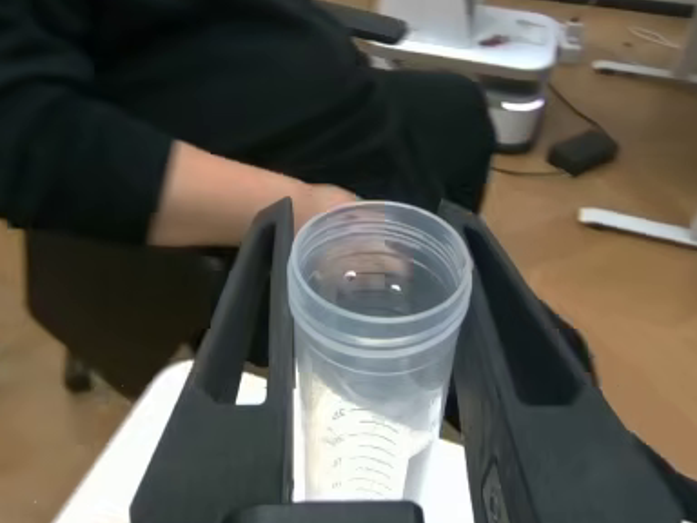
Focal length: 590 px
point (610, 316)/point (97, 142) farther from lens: Point (610, 316).
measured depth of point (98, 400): 45.8 inches.
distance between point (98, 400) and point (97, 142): 33.9 inches.
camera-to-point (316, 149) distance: 24.3 inches.
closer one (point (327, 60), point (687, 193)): Point (327, 60).
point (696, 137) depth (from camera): 76.8 inches.
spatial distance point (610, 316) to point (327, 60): 40.7 inches.
